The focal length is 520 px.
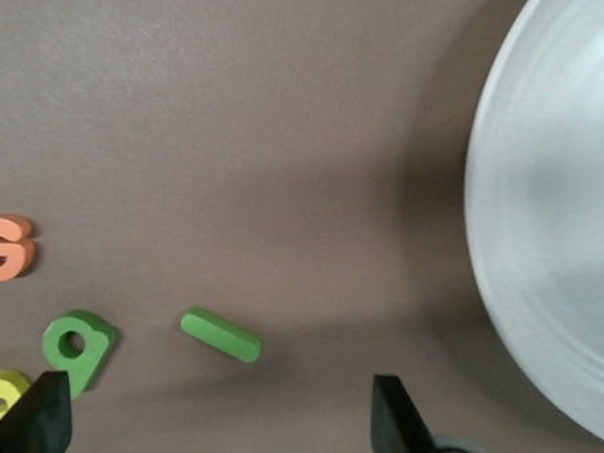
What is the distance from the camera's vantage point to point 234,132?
0.186 meters

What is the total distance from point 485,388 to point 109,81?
0.606 feet

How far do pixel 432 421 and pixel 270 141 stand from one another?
127 millimetres

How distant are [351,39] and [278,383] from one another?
0.439ft

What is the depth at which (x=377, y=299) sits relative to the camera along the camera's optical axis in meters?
0.200

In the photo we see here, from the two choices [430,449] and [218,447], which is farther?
[218,447]

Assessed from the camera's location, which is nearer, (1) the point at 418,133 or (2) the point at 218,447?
(1) the point at 418,133

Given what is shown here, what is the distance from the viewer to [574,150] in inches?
7.26

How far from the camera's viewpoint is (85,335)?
0.194 metres

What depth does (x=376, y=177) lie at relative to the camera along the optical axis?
0.190m

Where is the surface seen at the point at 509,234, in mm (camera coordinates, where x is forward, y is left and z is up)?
(186, -72, -3)

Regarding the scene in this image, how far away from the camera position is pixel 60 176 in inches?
7.45

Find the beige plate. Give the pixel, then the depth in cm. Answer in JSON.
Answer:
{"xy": [575, 211], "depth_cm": 18.9}

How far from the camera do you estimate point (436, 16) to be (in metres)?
0.178

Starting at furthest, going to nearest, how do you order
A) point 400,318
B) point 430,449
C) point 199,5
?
point 400,318, point 199,5, point 430,449

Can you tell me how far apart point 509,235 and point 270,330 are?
3.71 inches

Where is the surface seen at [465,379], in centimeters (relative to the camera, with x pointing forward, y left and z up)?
(20.7, -6.2, -5.9)

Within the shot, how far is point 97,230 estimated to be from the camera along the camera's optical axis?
7.63 inches
